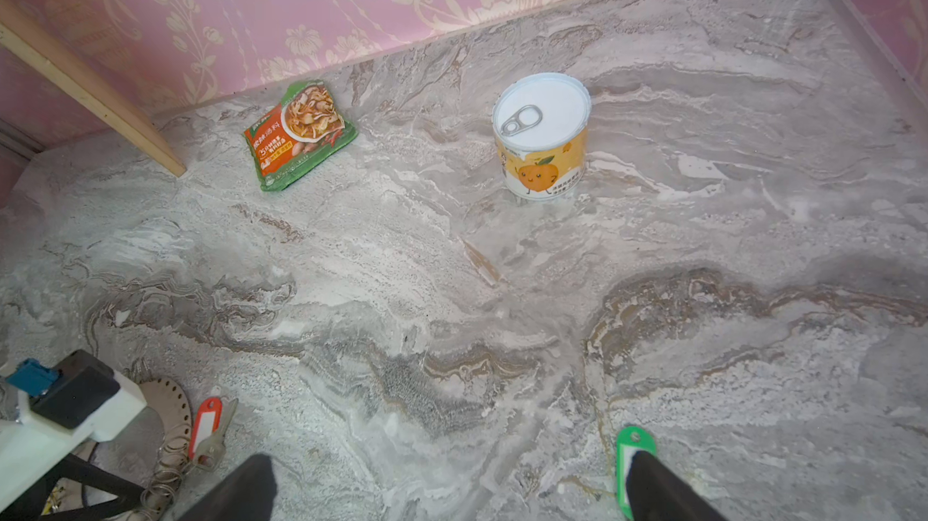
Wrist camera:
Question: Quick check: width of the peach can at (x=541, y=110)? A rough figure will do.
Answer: ~7cm

